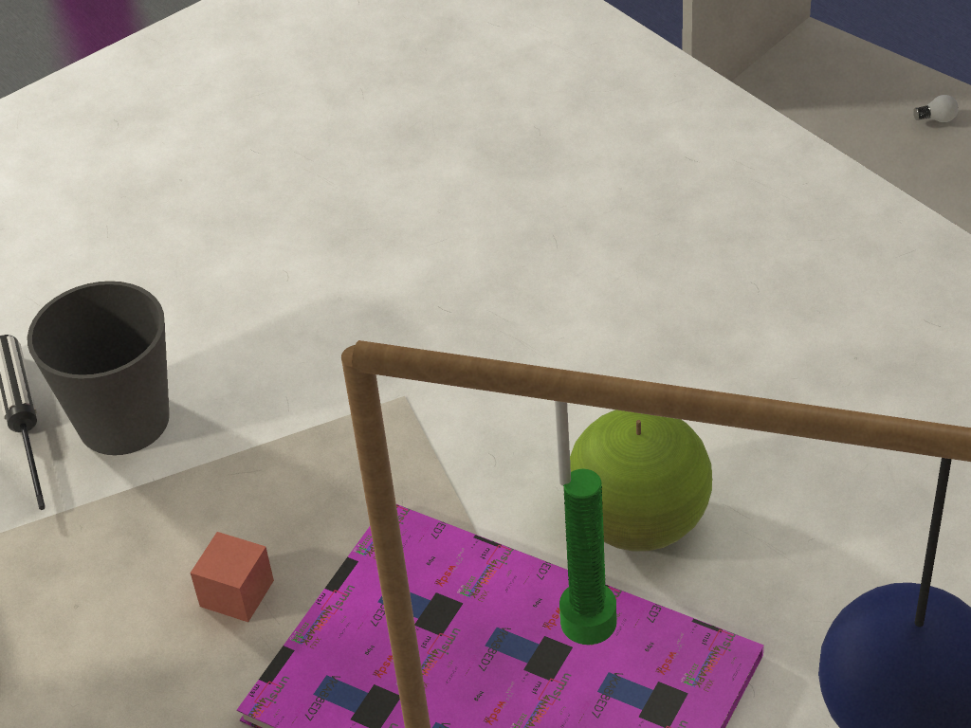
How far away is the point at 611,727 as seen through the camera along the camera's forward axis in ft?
3.302

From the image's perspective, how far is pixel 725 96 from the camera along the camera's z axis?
138.9cm

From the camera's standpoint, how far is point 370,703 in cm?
102.7

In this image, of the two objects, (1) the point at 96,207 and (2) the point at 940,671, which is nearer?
(2) the point at 940,671

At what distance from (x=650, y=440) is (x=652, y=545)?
0.061 m

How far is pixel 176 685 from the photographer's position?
1.057 m

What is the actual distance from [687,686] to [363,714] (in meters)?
0.175

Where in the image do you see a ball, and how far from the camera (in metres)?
(898, 661), 0.578 metres

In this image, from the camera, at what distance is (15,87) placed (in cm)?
264.7

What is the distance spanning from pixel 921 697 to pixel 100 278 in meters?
0.837

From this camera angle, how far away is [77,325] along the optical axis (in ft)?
3.869

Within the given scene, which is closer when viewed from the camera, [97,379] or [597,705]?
[597,705]

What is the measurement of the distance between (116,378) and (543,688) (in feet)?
1.032

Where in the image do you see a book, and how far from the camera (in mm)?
(494, 649), 1046 mm

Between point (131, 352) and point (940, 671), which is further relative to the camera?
point (131, 352)

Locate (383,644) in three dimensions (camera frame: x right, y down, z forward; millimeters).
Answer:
(-57, 156, 1054)

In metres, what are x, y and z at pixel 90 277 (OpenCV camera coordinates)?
(-0.270, -0.059, 1.297)

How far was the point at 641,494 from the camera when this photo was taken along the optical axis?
1049mm

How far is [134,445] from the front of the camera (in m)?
1.176
